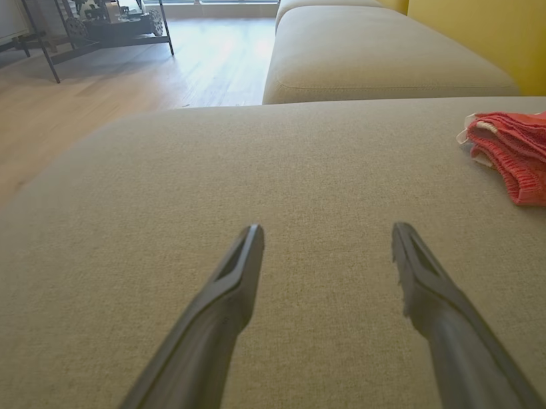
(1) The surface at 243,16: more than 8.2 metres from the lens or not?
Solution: no
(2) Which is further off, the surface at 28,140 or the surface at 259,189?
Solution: the surface at 28,140
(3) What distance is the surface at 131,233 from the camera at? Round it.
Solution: 0.27 metres
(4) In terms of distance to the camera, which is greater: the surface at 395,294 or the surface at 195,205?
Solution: the surface at 195,205
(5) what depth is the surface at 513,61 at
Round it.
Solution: 0.70 metres
